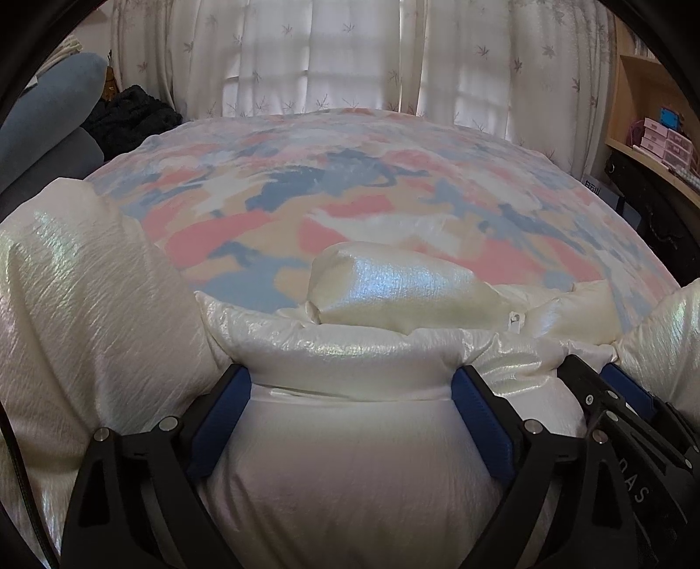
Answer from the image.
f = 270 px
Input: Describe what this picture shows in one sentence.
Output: A shiny pearly white puffy garment lies in front of a gripper on a bed with a pink, blue and beige patterned cover, with pale curtains behind it.
Input: the depth at pixel (282, 352)?
Output: 0.105 m
Input: Pixel (469, 402) or the white pearly puffer jacket at pixel (394, 280), which one's closer?
Output: Pixel (469, 402)
Input: For this image, determine the depth of pixel (492, 370).
Output: 0.115 m
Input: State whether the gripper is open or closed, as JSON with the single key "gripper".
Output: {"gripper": "open"}
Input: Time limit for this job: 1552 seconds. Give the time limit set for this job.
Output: 1552 seconds
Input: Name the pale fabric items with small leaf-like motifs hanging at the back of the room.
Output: Curtains
Input: Pixel (410, 278) or pixel (246, 440): which one is nearer the camera?
Output: Pixel (246, 440)
